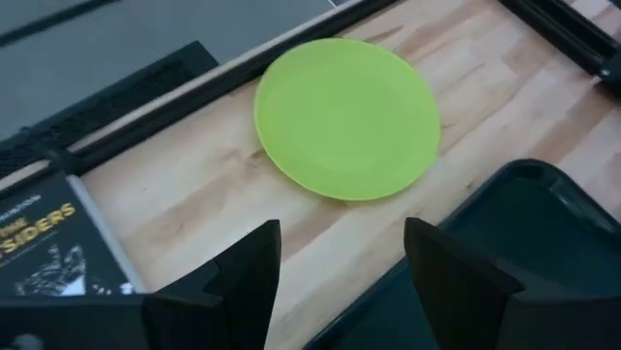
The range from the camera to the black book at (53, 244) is 12.7 inches.
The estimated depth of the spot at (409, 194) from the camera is 15.9 inches.
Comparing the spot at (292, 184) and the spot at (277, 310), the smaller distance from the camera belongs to the spot at (277, 310).
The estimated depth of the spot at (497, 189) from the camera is 16.2 inches.
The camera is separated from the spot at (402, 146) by 16.6 inches.
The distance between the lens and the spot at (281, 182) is 15.5 inches.
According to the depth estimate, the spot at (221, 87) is 16.7 inches from the camera.
